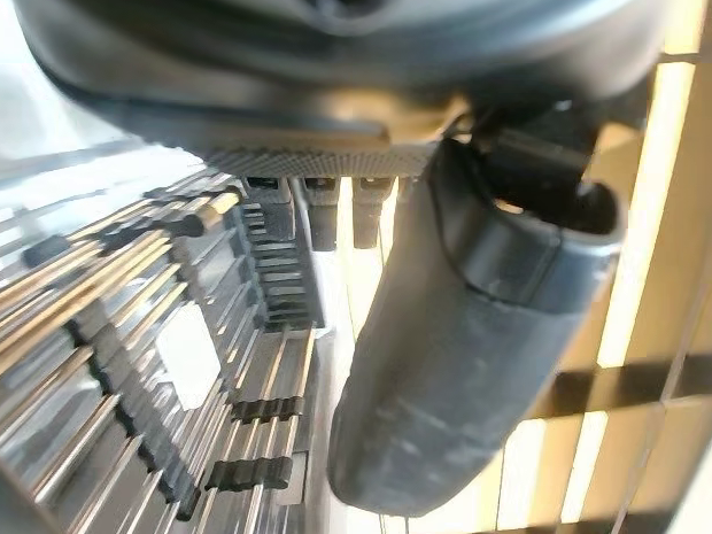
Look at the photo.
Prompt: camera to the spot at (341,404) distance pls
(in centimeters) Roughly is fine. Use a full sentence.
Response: The camera is separated from the spot at (341,404) by 7 centimetres.

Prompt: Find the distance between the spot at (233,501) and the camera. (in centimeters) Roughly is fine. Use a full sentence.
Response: Measured from the camera, the spot at (233,501) is 25 centimetres away.

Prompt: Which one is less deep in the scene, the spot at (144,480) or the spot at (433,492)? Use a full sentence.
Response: In the depth comparison of the spot at (144,480) and the spot at (433,492), the closer one is the spot at (433,492).

